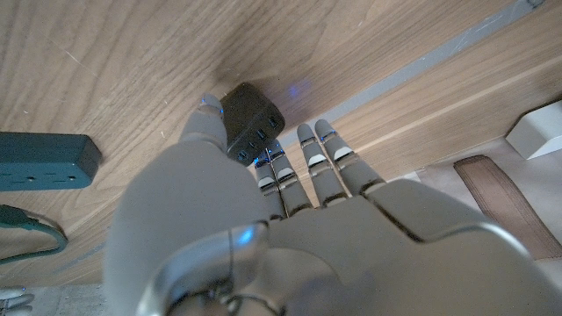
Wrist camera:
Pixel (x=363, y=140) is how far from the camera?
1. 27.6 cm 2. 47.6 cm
1.

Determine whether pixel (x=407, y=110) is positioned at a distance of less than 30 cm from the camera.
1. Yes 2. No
1.

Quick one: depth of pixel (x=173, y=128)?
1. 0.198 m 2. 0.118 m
1.

